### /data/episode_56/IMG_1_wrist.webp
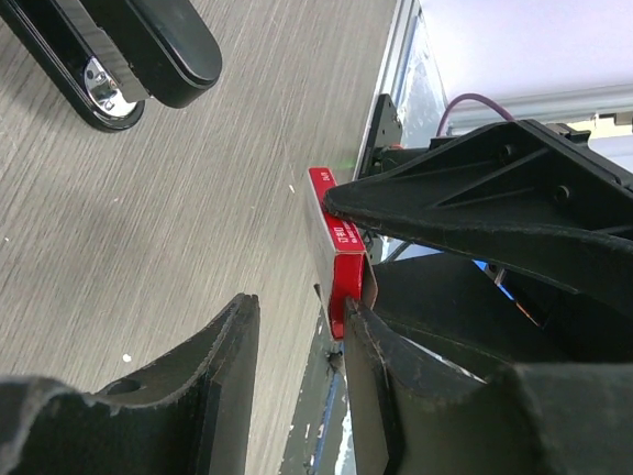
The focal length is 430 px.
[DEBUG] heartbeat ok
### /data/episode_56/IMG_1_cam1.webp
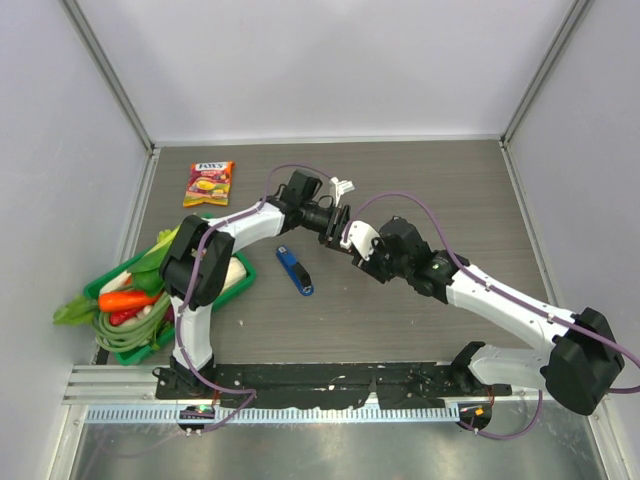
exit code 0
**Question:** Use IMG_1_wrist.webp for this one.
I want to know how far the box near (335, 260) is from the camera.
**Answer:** 13.4 centimeters

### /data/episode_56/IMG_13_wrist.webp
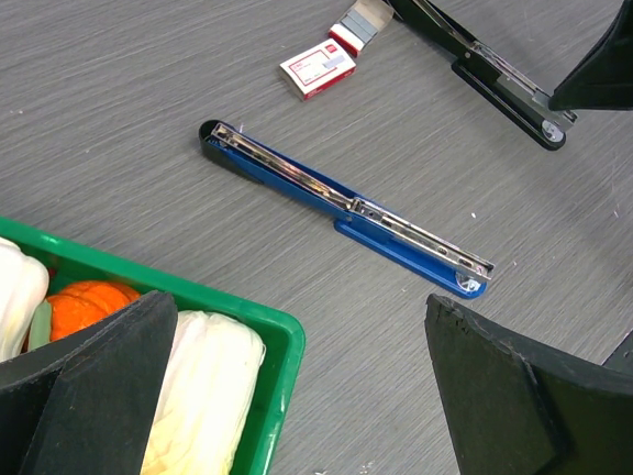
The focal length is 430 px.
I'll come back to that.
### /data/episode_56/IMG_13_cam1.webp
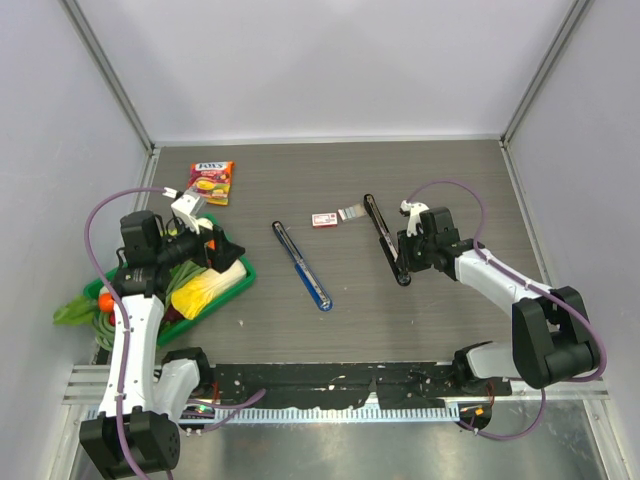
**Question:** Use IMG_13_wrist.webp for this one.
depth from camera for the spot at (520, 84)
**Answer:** 46.8 centimeters

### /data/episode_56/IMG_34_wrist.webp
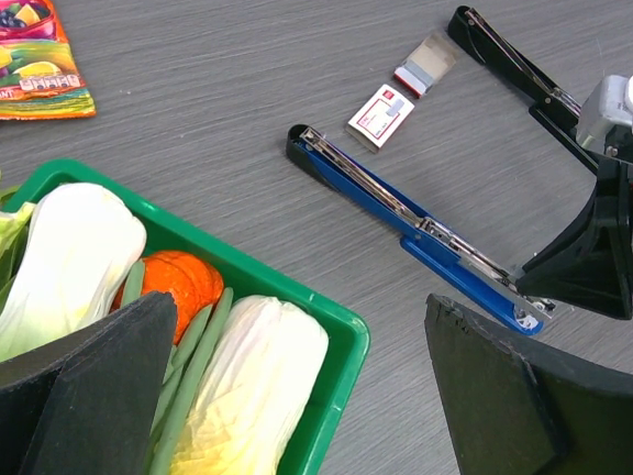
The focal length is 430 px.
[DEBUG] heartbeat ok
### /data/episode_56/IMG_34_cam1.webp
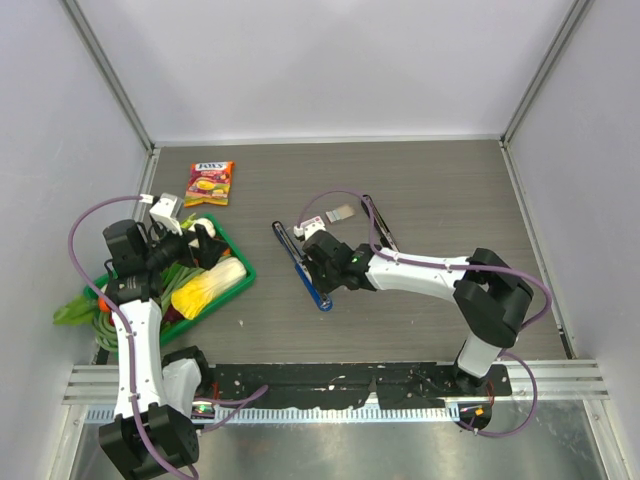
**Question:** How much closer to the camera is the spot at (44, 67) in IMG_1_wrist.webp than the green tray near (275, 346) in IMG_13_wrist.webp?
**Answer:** 11.5 centimeters

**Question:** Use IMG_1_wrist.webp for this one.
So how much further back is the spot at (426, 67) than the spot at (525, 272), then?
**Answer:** 53.6 centimeters

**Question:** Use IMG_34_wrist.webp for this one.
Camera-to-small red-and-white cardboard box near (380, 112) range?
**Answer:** 42.5 centimeters

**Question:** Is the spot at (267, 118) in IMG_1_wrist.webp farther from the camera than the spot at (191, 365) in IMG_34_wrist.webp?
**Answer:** yes

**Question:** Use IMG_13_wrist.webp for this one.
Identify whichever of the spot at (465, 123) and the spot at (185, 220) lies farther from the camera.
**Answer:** the spot at (465, 123)

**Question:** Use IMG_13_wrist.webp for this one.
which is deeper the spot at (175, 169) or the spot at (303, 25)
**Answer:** the spot at (303, 25)

